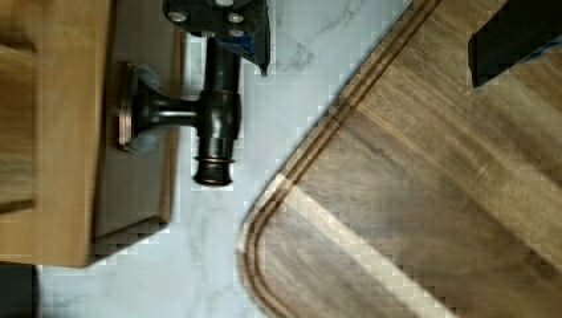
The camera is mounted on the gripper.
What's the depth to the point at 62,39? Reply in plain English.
19.9 centimetres from the camera.
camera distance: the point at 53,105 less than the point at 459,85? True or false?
true
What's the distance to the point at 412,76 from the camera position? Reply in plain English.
30.0 centimetres or so.
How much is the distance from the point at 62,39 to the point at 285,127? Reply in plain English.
About 16.4 centimetres, straight-line.
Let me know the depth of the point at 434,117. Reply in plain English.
Close to 30.0 centimetres.
